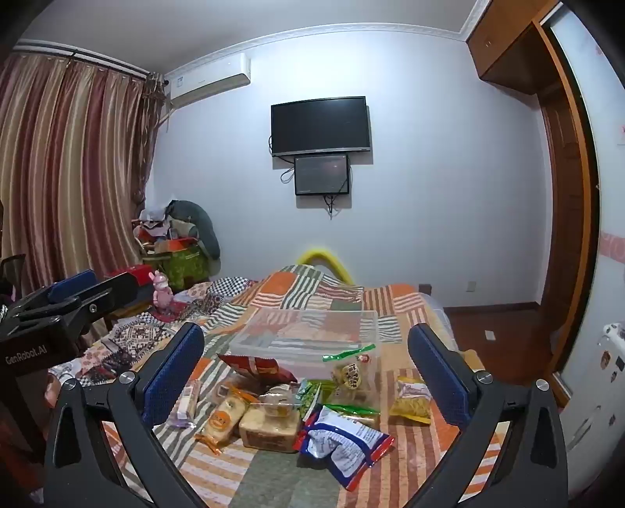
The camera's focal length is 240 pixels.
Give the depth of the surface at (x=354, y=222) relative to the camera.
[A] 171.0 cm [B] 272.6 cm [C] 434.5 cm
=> [A]
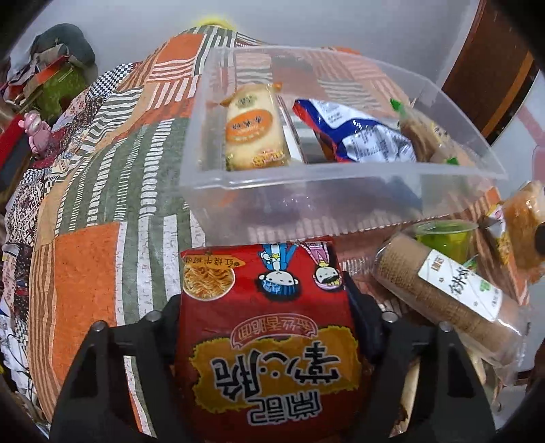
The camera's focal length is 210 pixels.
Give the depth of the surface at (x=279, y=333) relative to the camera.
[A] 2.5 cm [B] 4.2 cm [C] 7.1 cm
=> [C]
